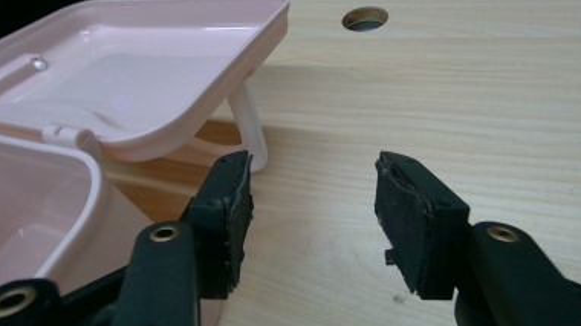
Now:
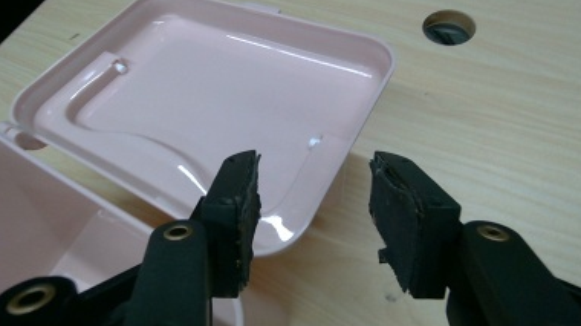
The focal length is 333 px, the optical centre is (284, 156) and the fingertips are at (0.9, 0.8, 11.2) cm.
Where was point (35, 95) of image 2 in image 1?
out of view
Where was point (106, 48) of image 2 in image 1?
[26, 50]
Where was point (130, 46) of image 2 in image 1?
[54, 50]
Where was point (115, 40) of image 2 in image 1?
[37, 45]
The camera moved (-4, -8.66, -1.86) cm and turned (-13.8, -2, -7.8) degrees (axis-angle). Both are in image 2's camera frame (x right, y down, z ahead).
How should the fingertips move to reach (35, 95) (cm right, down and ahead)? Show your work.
Same point in image 1: out of view, so can't triangulate
Depth by eye ≈ 22.4 cm
Right of the camera ≈ -16.9 cm
Down from the camera ≈ -4.2 cm
From the fingertips = (right, down, depth) - fingertips = (-16.9, -4.2, 22.4) - (0.9, 0.8, 11.2) = (-17.8, -5.0, 11.2) cm
If I closed now, would that point be between the fingertips? no
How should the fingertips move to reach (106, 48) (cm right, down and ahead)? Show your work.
Same point in image 1: (26, 50)
Lens distortion: small
Without the rotation = (26, 50) rotated by (13.8, 2, 7.8) degrees = (37, -82)
Parallax in y = -82 - 48 = -130 px
Pixels from centre = -82 - 156 = -238 px
Depth = (focal length × move down - pixels from centre × move ahead) / parallax = (333 × (-8.66) - (-238) × (-1.86)) / (-130) = (-2883.78 - 442.68) / (-130) = -3326.46 / (-130) = 25.6 cm
Right of the camera ≈ -13.9 cm
Down from the camera ≈ -8.4 cm
From the fingertips = (right, down, depth) - fingertips = (-13.9, -8.4, 25.6) - (0.9, 0.8, 11.2) = (-14.8, -9.2, 14.4) cm
If I closed now, would that point be between the fingertips? no
